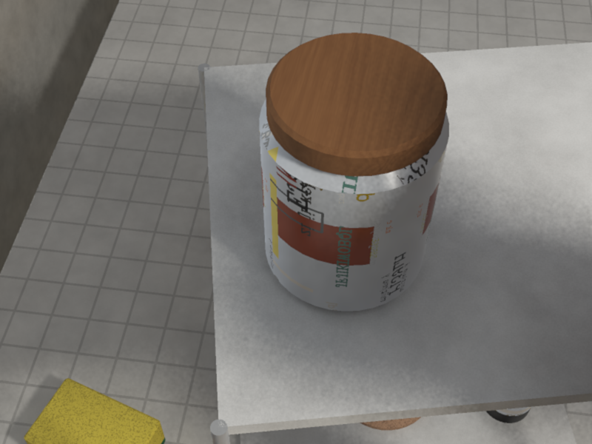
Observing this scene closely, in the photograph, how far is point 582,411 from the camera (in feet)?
2.40

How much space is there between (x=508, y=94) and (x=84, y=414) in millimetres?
432

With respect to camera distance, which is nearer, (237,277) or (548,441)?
(237,277)

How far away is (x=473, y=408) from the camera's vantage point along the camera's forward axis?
0.39 m

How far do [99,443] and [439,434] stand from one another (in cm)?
28.9

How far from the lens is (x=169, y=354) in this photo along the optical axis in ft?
2.51

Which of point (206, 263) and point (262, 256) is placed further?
point (206, 263)

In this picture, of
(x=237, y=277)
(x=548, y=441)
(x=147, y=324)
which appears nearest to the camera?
(x=237, y=277)

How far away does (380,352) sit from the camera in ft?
1.31

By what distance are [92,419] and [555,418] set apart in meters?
0.40

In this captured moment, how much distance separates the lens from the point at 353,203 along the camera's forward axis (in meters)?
0.34

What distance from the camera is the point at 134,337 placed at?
77.8 cm

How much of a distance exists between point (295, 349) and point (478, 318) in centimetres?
9.5

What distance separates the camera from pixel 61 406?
691 mm

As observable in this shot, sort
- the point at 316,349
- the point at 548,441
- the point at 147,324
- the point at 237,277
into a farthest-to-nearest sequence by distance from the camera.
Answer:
the point at 147,324
the point at 548,441
the point at 237,277
the point at 316,349

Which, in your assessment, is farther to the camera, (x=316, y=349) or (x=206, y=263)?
(x=206, y=263)

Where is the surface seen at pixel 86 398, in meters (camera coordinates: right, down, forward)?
(-0.179, 0.151, 0.696)

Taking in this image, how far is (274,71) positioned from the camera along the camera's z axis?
0.35 meters

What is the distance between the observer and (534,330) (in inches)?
16.09

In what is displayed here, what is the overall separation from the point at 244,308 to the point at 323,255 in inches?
2.51

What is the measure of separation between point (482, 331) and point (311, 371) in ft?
0.29

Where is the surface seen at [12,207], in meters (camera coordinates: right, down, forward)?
(-0.394, -0.020, 1.130)

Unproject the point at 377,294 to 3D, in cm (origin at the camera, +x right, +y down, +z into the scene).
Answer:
(4.0, 3.6, 40.1)
